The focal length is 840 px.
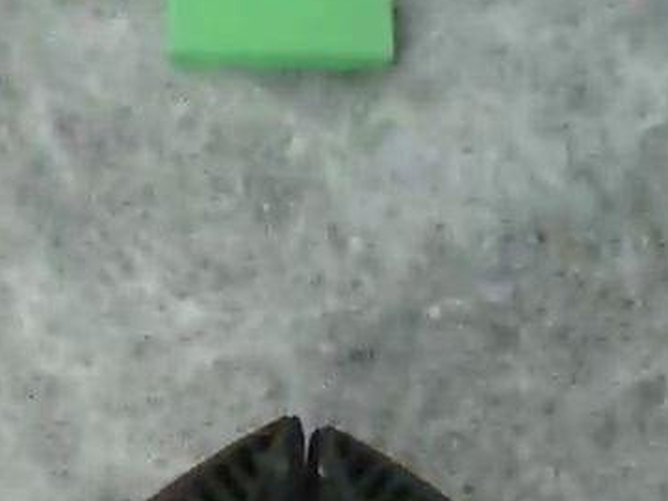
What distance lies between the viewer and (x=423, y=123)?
143 millimetres

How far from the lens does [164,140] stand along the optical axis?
0.455ft

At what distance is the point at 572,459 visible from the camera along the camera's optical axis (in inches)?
5.60

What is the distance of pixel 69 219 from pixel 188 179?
0.020 m

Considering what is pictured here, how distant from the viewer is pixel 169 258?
137mm

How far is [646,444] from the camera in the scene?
14.4cm

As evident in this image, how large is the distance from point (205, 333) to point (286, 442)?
0.026 m

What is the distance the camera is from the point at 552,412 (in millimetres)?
142

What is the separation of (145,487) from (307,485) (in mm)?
29

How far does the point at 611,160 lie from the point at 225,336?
0.238 feet

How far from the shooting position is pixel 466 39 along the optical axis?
144 mm

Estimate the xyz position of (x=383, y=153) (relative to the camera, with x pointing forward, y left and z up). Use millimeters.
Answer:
(142, -8, 16)

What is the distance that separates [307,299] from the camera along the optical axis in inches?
5.46

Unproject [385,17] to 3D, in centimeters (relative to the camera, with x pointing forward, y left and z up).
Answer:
(13.6, -0.8, 3.7)

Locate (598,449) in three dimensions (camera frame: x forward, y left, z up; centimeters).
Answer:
(14.3, -4.5, -3.4)

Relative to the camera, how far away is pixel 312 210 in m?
0.140

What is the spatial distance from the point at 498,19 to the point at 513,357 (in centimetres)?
5.7

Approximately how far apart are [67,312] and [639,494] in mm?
101
